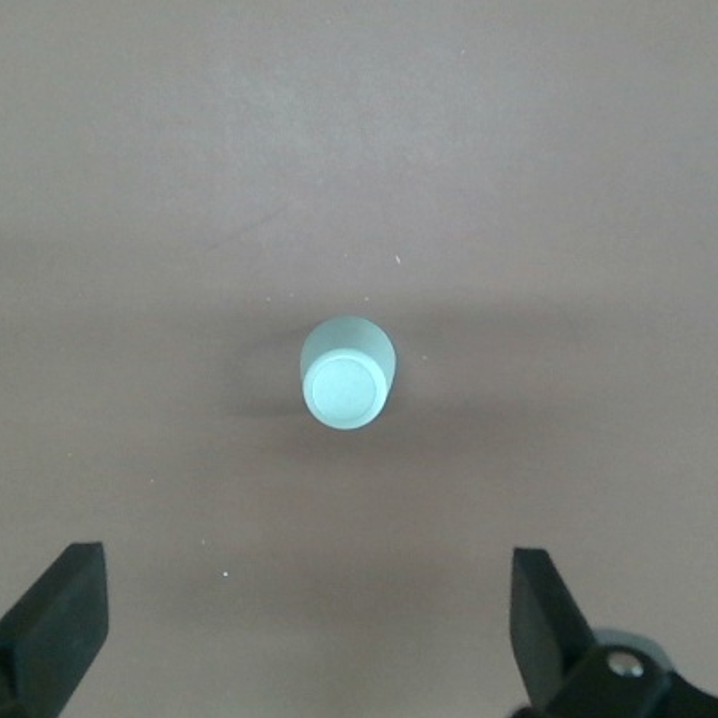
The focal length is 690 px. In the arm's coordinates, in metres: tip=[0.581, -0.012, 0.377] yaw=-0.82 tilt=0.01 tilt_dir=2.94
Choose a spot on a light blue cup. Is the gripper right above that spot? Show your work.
Light blue cup: at (347, 354)
Where the gripper would land: (346, 345)
Error right in the picture: about 0.000 m
Error up in the picture: about -0.004 m
Picture right, in the arm's axes = (cos(yaw), sin(yaw)) = (cos(-0.82), sin(-0.82)) = (0.682, -0.731)
Picture up, in the arm's axes = (-sin(yaw), cos(yaw)) = (0.731, 0.682)
Move = error right * picture right + error up * picture up = 0.000 * (0.682, -0.731) + (-0.004) * (0.731, 0.682) = (-0.003, -0.003) m
Goal = tip + move = (0.581, -0.012) + (-0.003, -0.003) = (0.578, -0.015) m
Distance to move = sqrt((-0.003)^2 + (-0.003)^2) = 0.004 m
Lined up (within 0.02 m)? 0.004 < 0.02, so yes
